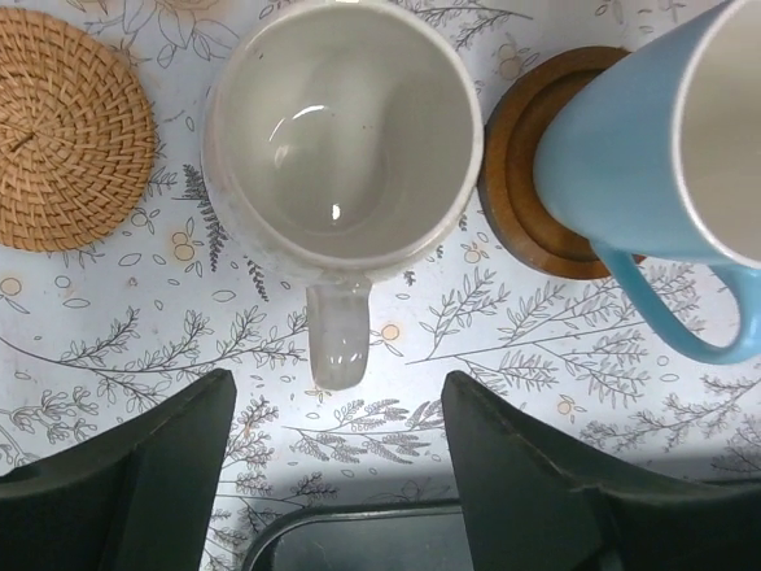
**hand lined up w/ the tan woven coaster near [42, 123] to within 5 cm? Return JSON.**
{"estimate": false}

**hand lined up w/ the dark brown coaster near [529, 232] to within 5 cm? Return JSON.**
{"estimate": false}

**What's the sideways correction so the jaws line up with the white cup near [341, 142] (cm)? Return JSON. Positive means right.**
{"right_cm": 0.1}

